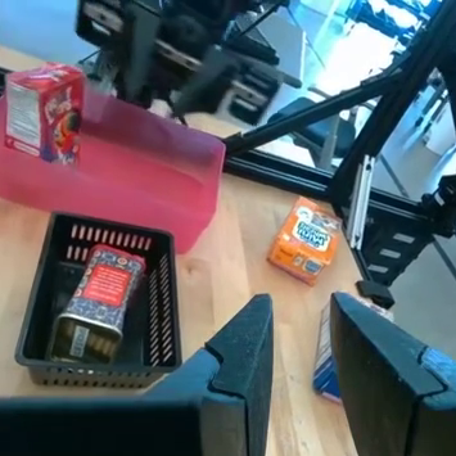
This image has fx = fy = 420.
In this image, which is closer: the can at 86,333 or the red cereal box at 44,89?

the can

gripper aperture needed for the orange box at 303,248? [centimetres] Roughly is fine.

~7 centimeters

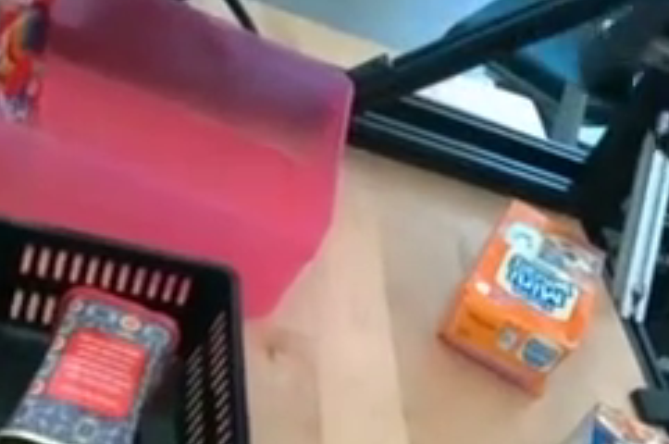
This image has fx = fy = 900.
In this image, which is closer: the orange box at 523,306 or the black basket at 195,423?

the black basket

